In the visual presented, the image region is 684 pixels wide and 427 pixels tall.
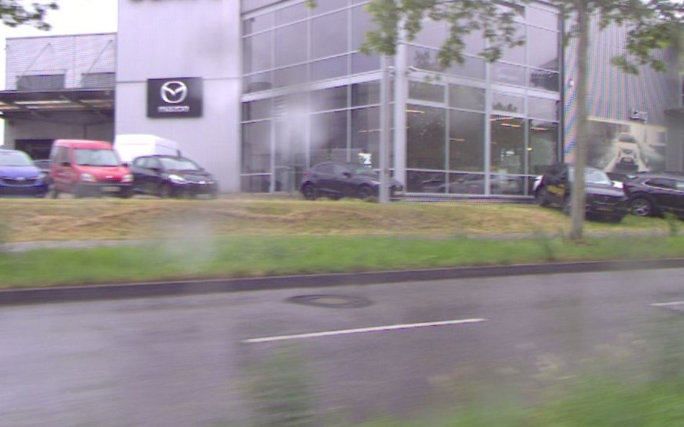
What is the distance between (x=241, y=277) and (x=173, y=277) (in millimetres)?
997

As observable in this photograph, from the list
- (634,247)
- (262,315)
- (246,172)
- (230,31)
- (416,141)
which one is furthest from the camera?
(416,141)

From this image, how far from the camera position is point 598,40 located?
130 feet

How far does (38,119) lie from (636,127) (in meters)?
34.4

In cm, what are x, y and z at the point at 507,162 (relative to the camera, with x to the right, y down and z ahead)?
(761, -231, 3721)

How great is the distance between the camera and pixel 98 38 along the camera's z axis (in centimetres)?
4571

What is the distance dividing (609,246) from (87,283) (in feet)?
33.4

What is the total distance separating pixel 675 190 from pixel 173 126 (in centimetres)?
2276

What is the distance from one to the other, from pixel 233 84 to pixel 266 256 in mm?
27503

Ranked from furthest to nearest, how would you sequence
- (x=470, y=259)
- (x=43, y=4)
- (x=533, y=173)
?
(x=533, y=173), (x=470, y=259), (x=43, y=4)

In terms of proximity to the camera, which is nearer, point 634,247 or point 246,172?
point 634,247

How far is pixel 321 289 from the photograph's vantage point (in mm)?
11651

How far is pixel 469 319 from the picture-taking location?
28.4 ft

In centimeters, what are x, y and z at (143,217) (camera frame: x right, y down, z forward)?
(-475, 9, 1830)

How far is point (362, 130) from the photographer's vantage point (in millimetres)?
52974

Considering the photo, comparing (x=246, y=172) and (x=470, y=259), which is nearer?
(x=470, y=259)

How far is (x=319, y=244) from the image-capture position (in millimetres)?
13063

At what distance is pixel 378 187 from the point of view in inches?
999

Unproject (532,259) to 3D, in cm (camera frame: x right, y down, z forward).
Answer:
(327, 76, 1396)

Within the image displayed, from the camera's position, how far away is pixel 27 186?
1991 centimetres

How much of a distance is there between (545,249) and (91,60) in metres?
37.9

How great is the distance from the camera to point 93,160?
21465 millimetres

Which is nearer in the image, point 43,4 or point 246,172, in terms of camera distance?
point 43,4
